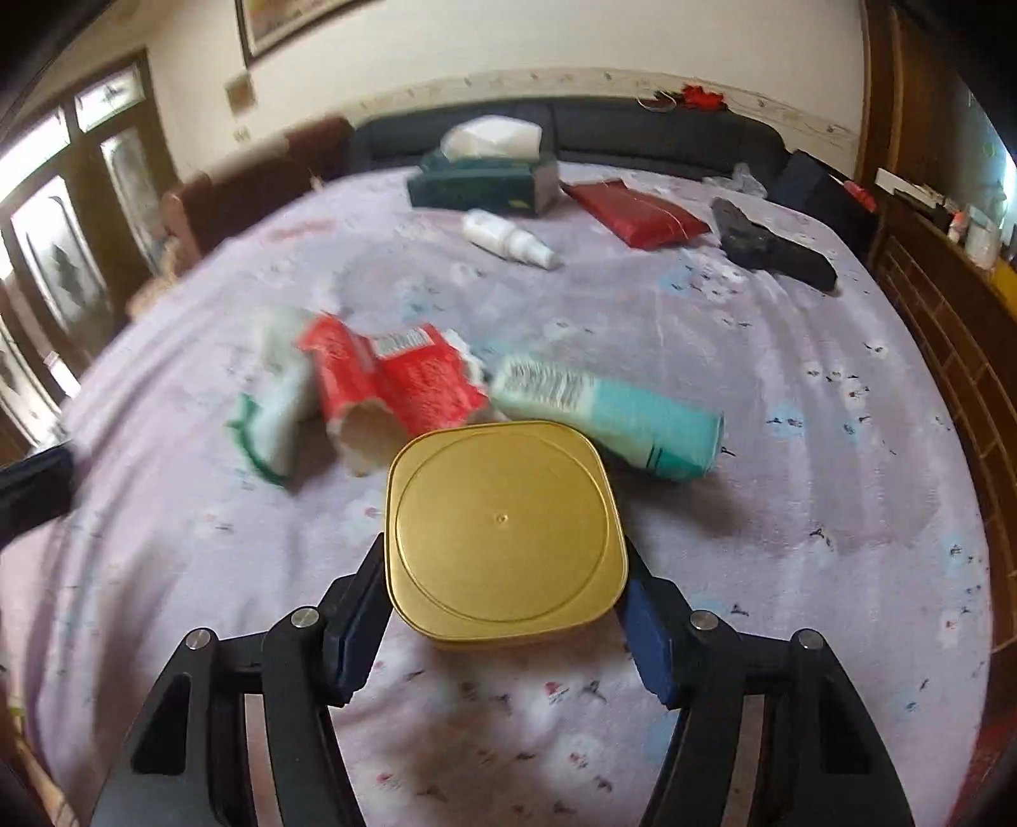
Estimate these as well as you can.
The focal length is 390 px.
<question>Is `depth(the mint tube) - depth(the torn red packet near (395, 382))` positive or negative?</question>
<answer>negative</answer>
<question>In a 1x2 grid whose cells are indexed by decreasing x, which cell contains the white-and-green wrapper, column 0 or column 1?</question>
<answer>column 1</answer>
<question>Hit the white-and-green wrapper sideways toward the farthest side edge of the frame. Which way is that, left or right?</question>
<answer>right</answer>
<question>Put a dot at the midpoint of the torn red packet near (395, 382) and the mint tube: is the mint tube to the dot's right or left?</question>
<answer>right</answer>
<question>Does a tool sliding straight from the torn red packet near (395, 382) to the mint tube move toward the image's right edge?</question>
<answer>yes</answer>
